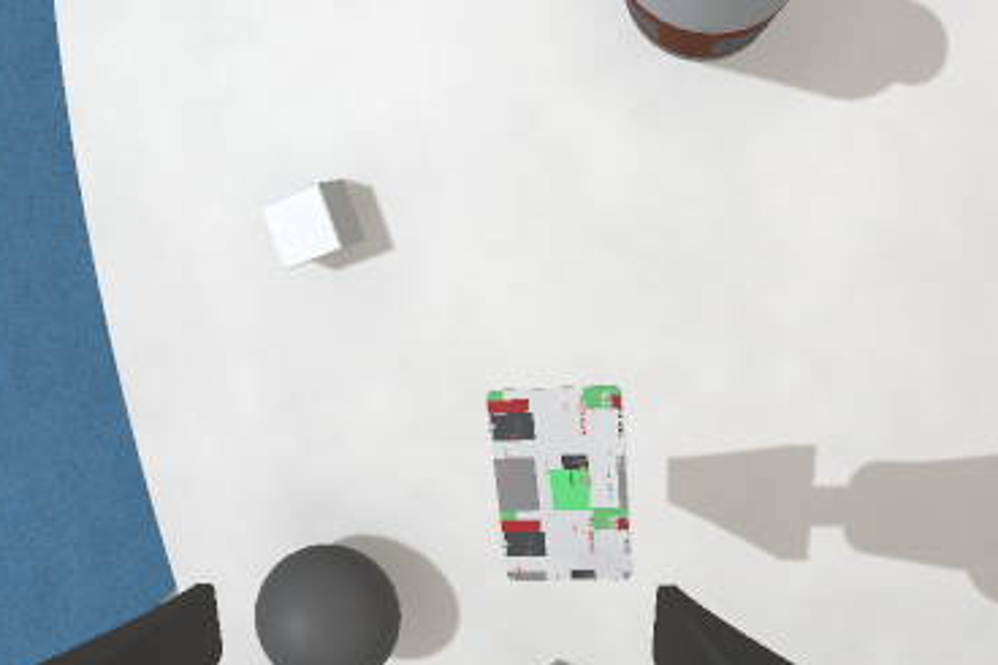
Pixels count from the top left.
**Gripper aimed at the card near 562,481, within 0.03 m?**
nope

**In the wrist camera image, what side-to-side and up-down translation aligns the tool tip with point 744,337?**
0.110 m right / 0.041 m up

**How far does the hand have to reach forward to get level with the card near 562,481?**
approximately 0.168 m

